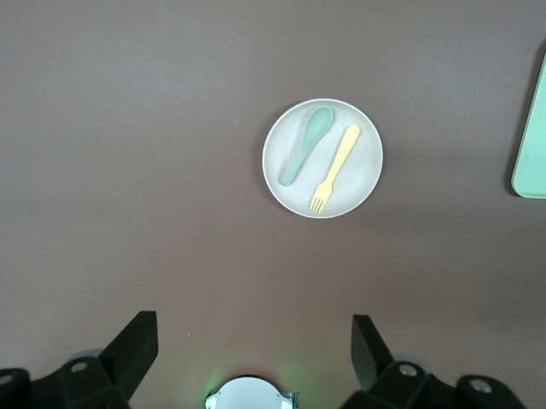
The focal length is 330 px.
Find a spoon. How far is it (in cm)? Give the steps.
Pixel: (321, 118)
Opposite edges: (288, 185), (327, 107)
Size in the image = sqrt((327 - 288)^2 + (185 - 107)^2) = 87 px
True size ≈ 14.3 cm
Depth = focal length * true size / size in the image = 330 * 14.3 / 87 = 54.2 cm
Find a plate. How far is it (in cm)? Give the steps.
Pixel: (357, 178)
Opposite edges: (262, 158), (382, 158)
Size in the image = 382 - 262 = 120 px
True size ≈ 20.0 cm
Depth = focal length * true size / size in the image = 330 * 20.0 / 120 = 55.0 cm
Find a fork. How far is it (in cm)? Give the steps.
Pixel: (322, 192)
Opposite edges: (314, 211), (356, 125)
Size in the image = sqrt((356 - 314)^2 + (211 - 125)^2) = 96 px
True size ≈ 16.1 cm
Depth = focal length * true size / size in the image = 330 * 16.1 / 96 = 55.3 cm
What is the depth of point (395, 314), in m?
0.648
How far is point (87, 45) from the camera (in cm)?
52.2
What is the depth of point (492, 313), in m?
0.644
